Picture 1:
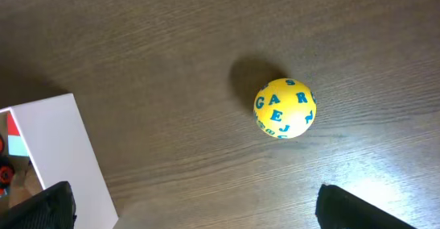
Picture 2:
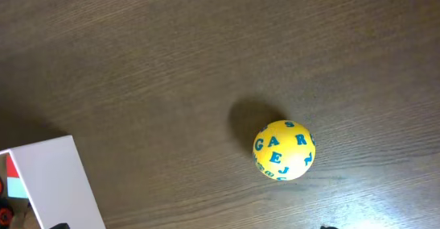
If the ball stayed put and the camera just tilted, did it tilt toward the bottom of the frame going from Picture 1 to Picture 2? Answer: No.
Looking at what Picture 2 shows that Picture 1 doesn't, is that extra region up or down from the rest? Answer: Up.
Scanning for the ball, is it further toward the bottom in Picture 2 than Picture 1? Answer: Yes.
